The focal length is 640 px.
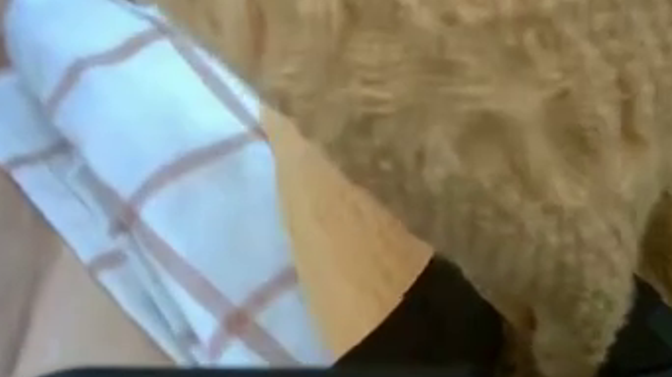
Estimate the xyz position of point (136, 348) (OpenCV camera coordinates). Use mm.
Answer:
(-67, 55, 238)

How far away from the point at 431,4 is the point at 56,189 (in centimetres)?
24.1

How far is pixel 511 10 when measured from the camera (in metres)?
0.062

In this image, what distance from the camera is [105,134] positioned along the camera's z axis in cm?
24.1

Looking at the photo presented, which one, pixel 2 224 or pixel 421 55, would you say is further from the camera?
pixel 2 224

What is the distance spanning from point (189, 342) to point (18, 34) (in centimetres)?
14.6

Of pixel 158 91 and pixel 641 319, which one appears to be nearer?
pixel 641 319

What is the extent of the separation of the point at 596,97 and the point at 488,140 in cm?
1.3

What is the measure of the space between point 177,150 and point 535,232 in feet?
0.639

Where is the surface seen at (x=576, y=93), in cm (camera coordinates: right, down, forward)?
(2.5, -1.0, 6.4)

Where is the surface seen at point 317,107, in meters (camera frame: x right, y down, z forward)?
(-0.002, -0.009, 0.067)

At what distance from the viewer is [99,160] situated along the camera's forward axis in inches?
9.54

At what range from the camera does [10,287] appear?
9.67 inches

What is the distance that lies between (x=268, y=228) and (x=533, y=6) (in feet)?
0.587

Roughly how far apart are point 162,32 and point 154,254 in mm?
97

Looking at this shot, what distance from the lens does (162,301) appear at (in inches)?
9.62

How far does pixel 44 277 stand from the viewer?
0.250 meters

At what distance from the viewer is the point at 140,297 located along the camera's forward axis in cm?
24.9

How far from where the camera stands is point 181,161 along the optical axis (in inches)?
9.51

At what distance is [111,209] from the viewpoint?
0.267 meters

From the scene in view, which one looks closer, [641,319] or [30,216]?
[641,319]
